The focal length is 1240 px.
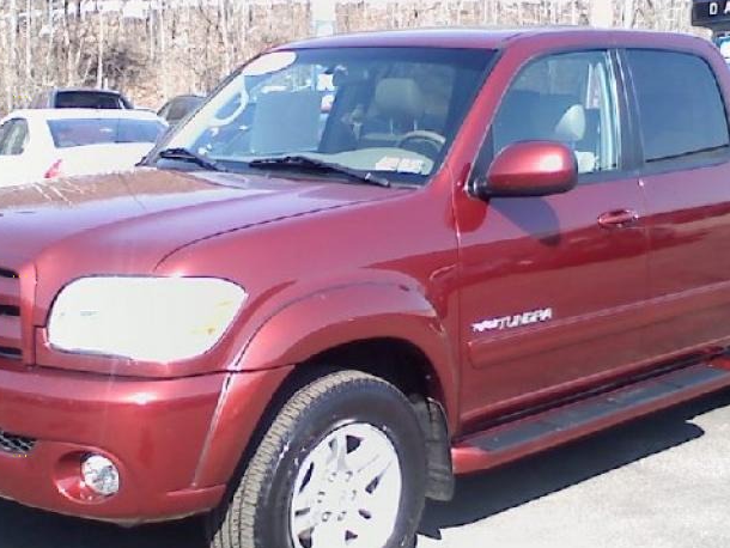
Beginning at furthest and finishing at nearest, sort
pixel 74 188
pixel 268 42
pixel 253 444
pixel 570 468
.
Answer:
pixel 268 42 → pixel 570 468 → pixel 74 188 → pixel 253 444

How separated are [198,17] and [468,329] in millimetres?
40250

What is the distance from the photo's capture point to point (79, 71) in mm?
40633

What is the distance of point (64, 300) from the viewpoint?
3648mm

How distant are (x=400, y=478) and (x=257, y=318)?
2.79 ft

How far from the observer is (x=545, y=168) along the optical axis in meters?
4.27

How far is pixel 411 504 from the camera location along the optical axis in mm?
4220

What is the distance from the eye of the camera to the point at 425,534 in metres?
4.78

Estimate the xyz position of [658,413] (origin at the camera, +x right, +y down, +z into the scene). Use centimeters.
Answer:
(160, 76, 669)

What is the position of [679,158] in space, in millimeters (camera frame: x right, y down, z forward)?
(1377, -506, 5423)

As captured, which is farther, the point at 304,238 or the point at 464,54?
the point at 464,54

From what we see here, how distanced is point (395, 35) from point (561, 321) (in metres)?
1.43

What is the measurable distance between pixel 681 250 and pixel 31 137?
8905mm

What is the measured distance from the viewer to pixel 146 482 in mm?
3542

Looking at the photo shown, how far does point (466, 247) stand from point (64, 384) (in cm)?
149

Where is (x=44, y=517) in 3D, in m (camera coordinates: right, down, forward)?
(-1.26, 0.96, 4.88)

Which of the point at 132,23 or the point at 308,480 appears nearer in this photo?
the point at 308,480

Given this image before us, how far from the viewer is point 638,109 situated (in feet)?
17.3

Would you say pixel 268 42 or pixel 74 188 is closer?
pixel 74 188

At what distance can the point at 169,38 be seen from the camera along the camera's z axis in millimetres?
43206

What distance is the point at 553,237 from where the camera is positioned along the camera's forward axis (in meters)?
4.64

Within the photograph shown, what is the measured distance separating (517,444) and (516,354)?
33 centimetres

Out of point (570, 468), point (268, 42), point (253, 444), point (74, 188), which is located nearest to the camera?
point (253, 444)
